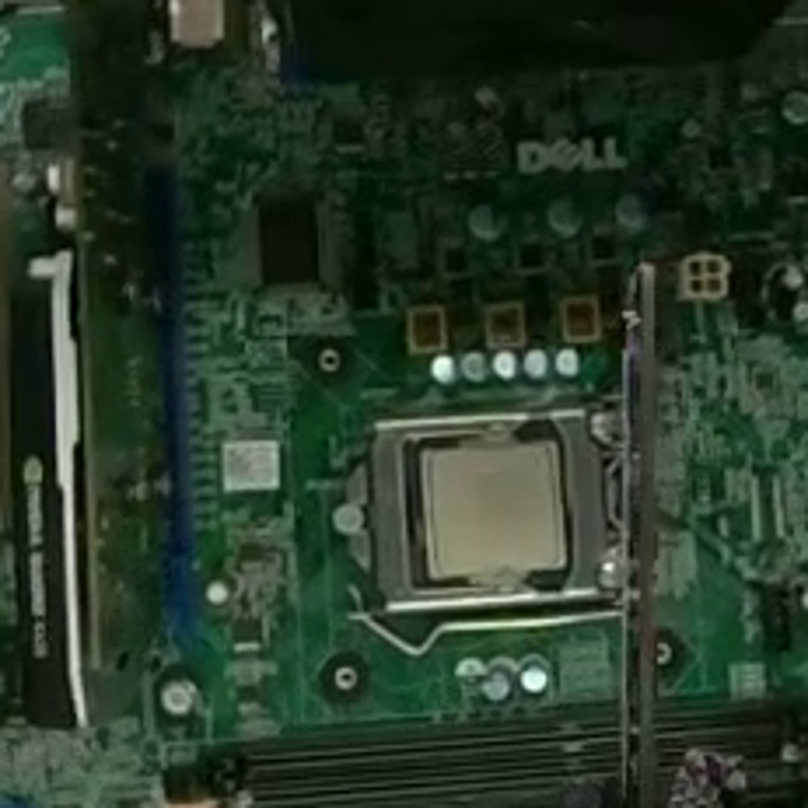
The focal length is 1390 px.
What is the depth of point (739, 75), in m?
0.35
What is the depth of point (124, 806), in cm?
32.1
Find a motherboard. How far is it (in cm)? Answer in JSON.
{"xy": [222, 358], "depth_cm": 33.3}
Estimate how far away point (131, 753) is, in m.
0.32
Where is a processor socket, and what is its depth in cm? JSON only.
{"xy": [484, 508], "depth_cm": 32.8}
